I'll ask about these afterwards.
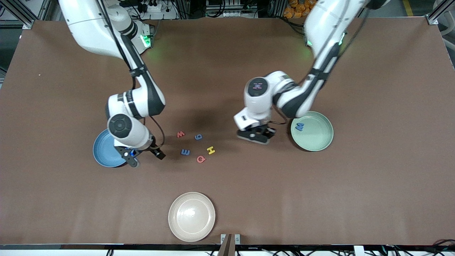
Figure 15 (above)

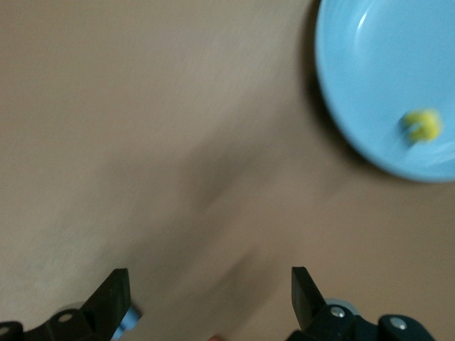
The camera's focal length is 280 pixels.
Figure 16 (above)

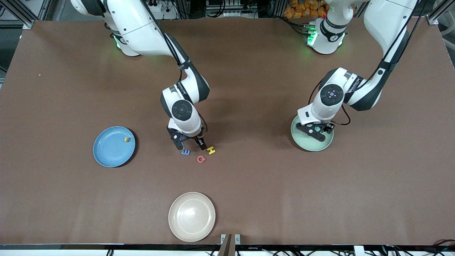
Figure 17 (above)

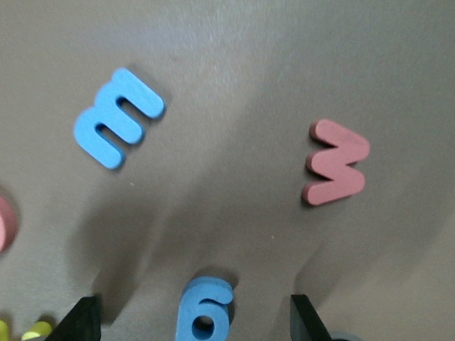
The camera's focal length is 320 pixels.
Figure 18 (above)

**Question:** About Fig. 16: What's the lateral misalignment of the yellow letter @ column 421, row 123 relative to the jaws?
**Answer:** Right 15.2 centimetres.

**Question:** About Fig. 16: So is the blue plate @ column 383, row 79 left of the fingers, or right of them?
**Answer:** Right.

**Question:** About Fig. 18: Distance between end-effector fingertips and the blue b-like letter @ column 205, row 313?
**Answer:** 1.9 centimetres.

